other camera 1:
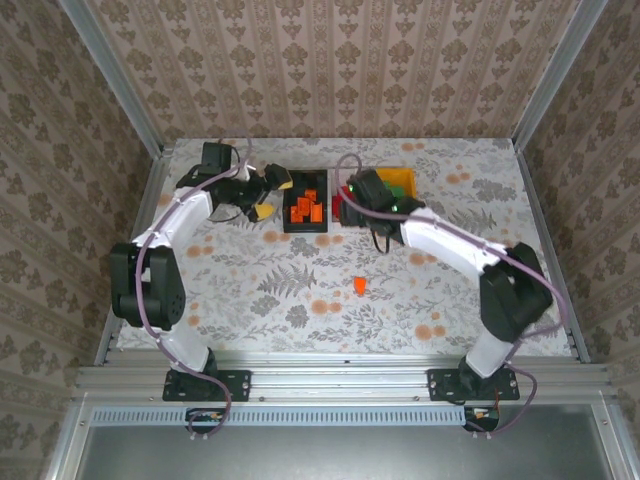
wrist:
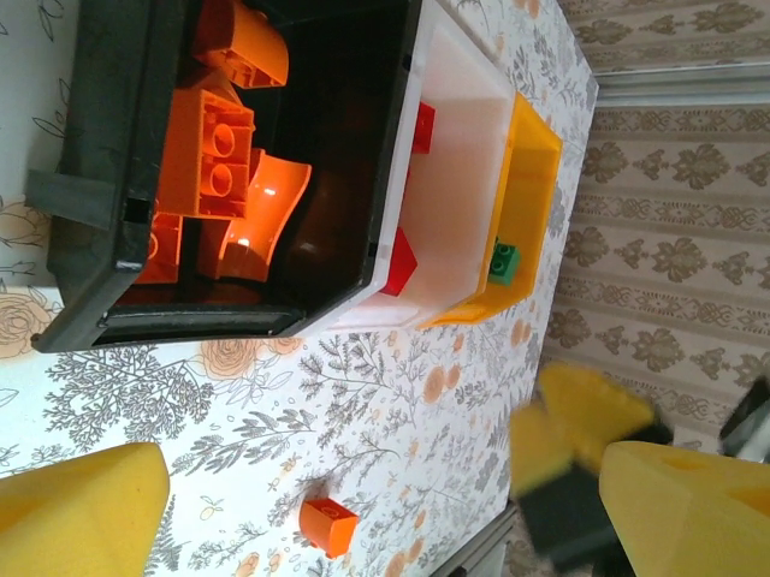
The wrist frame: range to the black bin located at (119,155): 132 mm
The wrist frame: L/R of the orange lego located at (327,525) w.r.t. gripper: left
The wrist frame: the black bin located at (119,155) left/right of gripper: left
